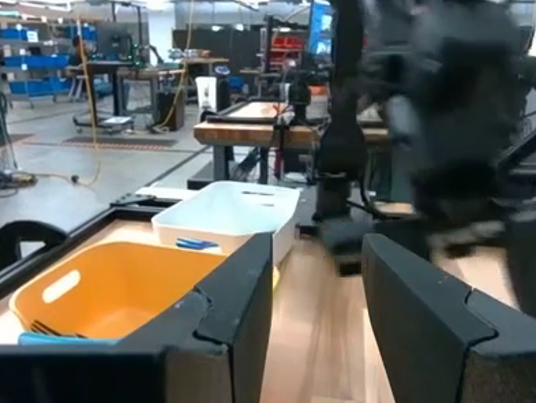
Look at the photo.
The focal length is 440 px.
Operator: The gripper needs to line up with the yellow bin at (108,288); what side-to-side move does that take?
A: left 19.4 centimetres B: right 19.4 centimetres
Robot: A: left 19.4 centimetres
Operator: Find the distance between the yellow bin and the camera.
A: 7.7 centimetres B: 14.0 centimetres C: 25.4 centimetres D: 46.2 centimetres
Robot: D: 46.2 centimetres
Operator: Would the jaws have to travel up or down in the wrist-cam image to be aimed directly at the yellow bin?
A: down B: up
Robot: A: down
